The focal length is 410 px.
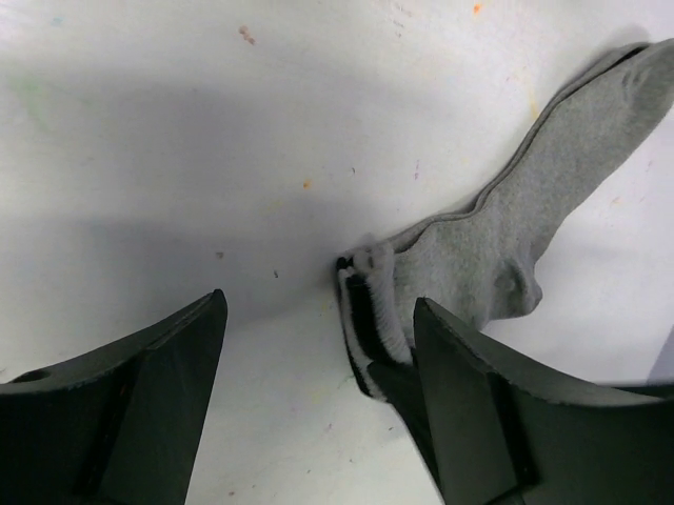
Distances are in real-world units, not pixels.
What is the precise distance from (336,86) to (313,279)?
0.079 meters

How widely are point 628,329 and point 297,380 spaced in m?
0.395

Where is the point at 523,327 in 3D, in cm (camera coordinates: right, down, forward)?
(13.9, 5.3, 30.1)

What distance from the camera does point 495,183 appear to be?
22.5cm

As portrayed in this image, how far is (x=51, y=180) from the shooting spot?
0.118m

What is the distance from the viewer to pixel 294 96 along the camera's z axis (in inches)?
5.81

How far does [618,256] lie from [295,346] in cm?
30.6

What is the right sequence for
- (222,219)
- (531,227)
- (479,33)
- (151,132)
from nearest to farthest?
1. (151,132)
2. (222,219)
3. (479,33)
4. (531,227)

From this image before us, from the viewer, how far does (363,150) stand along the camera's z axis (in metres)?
0.172

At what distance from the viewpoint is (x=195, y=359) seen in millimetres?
117

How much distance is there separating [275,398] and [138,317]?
79 mm

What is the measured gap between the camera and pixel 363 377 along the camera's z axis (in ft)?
0.669

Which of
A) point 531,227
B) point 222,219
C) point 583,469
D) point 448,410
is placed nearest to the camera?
point 583,469

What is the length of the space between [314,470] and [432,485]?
5.23 inches

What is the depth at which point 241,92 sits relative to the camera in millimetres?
137

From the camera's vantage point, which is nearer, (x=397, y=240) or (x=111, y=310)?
(x=111, y=310)

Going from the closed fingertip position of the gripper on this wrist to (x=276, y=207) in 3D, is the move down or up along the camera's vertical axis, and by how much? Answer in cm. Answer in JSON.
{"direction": "up", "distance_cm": 3.6}

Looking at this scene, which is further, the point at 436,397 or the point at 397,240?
the point at 397,240

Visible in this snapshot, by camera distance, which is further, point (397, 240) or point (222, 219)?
point (397, 240)

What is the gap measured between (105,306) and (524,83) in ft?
0.711

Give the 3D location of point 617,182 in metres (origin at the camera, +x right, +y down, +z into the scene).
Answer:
(0.208, -0.054, 0.301)

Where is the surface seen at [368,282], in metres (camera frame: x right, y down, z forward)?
(0.014, 0.011, 0.174)

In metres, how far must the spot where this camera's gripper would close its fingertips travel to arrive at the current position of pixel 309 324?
0.043

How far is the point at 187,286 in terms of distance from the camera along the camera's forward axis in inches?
5.97

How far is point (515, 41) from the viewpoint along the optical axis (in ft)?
0.642

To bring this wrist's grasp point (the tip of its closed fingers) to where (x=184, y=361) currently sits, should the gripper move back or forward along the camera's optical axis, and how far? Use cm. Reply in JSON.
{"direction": "back", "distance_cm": 3.9}

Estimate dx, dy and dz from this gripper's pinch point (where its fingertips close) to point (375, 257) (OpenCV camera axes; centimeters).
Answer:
(2.3, -1.7, 3.2)
